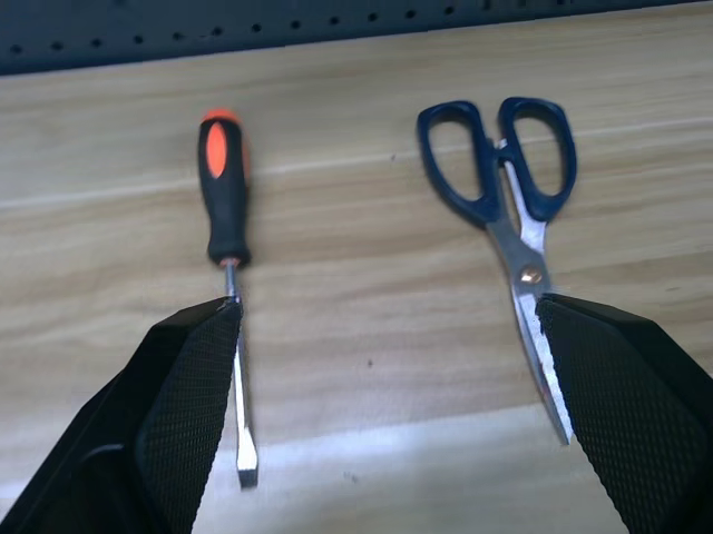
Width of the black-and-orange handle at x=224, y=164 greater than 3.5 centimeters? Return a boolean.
false

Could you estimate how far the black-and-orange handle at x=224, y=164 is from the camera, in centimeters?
approximately 22.0 centimeters

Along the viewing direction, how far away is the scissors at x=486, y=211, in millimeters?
approximately 223 millimeters

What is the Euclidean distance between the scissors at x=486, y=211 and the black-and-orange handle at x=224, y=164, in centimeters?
approximately 13.4 centimeters

